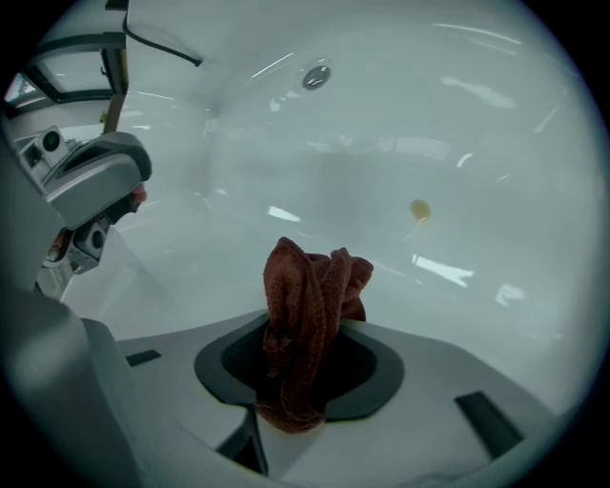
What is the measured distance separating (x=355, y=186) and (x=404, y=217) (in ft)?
0.27

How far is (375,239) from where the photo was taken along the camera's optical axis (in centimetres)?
18.6

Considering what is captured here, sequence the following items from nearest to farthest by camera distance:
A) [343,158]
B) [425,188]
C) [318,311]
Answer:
[318,311] → [425,188] → [343,158]

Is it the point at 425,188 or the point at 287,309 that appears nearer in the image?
the point at 287,309

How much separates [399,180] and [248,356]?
0.23 metres

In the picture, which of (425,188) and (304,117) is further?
(304,117)

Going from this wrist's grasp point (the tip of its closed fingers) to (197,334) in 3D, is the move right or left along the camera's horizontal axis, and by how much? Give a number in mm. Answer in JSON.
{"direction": "left", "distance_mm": 46}

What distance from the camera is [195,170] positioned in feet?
1.48

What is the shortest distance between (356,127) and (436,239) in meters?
0.19

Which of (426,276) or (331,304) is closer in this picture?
(331,304)

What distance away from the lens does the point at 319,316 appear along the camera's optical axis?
0.07m

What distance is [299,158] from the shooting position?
24.9 centimetres

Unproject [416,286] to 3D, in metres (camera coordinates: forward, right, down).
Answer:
(0.152, 0.146, 0.057)

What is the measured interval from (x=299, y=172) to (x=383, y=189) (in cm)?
15.0

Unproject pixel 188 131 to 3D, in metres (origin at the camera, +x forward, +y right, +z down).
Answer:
(0.405, -0.467, -0.453)

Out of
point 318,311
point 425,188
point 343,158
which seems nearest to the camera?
point 318,311

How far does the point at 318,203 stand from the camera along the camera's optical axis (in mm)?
234

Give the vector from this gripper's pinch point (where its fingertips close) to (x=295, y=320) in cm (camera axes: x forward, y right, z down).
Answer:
(-2.8, 0.3, -0.6)

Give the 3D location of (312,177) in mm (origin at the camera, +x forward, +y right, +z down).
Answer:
(237, 16, -111)

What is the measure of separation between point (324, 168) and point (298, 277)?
203 millimetres

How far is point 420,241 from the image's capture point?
0.494 feet

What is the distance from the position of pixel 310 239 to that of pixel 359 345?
191 millimetres

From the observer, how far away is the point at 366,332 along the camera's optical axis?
67 mm

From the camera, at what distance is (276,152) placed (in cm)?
27.7

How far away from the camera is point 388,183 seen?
168mm

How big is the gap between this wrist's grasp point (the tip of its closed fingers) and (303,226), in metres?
0.16

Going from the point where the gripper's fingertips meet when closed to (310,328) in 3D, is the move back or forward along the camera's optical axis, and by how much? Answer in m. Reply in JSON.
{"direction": "back", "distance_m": 0.032}
